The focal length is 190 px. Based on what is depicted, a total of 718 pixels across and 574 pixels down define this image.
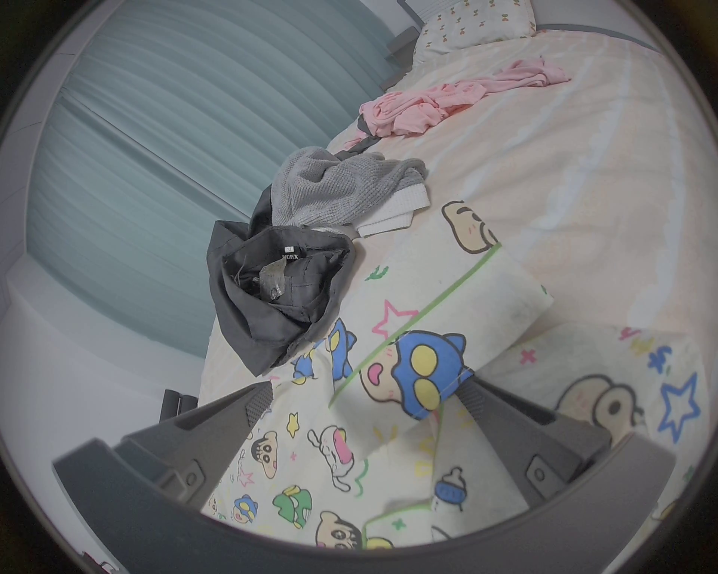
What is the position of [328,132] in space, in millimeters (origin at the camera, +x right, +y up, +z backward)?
(-197, 1022, -1060)

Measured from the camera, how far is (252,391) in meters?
0.074

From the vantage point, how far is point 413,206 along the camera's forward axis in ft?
0.527

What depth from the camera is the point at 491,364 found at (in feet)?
0.249

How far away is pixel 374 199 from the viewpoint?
0.167m

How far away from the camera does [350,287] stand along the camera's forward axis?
0.184m

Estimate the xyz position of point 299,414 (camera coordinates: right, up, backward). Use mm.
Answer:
(-51, -111, -147)

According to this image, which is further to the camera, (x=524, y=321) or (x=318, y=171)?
(x=318, y=171)

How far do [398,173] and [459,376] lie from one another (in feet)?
0.557

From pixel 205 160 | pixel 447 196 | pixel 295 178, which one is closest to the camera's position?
pixel 447 196

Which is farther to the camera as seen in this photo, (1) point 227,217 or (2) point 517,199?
(1) point 227,217

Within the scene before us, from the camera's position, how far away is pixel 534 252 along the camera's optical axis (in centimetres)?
7.7

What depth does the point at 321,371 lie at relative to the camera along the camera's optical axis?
0.141 m

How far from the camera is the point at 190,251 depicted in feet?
3.854

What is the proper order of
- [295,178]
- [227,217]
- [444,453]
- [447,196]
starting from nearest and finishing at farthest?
[444,453] → [447,196] → [295,178] → [227,217]

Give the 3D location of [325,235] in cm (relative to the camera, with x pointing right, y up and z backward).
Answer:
(-3.3, 5.3, -18.8)

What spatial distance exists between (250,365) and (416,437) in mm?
227

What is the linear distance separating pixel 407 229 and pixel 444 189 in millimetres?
53

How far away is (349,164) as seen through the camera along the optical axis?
178 mm

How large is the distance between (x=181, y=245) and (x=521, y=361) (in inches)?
70.24

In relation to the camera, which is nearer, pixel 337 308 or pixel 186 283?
pixel 337 308

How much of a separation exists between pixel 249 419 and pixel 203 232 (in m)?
1.582

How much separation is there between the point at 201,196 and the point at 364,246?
1.449 metres
